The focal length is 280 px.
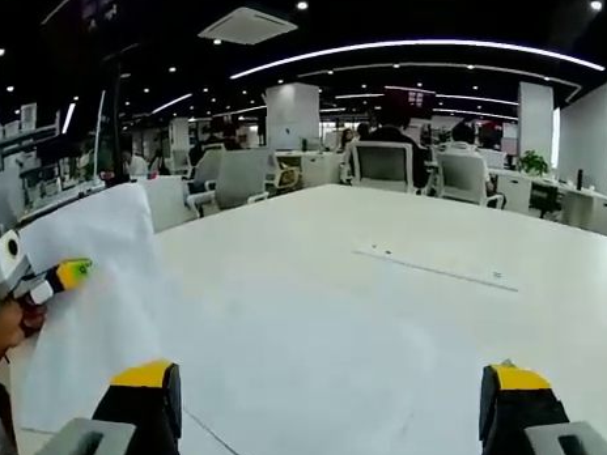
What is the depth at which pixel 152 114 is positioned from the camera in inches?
205.15

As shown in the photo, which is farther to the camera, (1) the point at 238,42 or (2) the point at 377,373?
(1) the point at 238,42

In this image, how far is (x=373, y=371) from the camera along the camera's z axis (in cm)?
21.5

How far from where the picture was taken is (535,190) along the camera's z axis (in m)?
2.388

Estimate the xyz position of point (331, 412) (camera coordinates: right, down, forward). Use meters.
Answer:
(0.019, 0.142, 0.177)

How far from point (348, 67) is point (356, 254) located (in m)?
5.448

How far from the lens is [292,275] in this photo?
404mm

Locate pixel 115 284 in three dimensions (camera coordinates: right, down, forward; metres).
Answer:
(-0.219, 0.060, 0.260)

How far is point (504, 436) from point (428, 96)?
10.586 feet

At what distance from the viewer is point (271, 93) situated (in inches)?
198.21

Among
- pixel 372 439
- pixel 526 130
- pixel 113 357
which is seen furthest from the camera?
pixel 526 130

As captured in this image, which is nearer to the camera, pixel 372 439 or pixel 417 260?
pixel 372 439

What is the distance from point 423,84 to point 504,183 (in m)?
3.960

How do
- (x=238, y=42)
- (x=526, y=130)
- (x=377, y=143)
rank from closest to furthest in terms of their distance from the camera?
(x=377, y=143) → (x=238, y=42) → (x=526, y=130)

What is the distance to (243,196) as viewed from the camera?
7.137 ft

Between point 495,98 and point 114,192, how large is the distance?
6.543m

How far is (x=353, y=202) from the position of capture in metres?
0.850

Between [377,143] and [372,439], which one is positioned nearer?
[372,439]

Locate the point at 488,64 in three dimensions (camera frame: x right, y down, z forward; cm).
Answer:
(311.1, -295.7, 337.9)

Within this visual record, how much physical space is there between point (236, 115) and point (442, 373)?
5.497 meters

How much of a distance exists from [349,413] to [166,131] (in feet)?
20.960

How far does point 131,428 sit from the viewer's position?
65mm

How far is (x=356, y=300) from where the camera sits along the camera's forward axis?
0.331 m
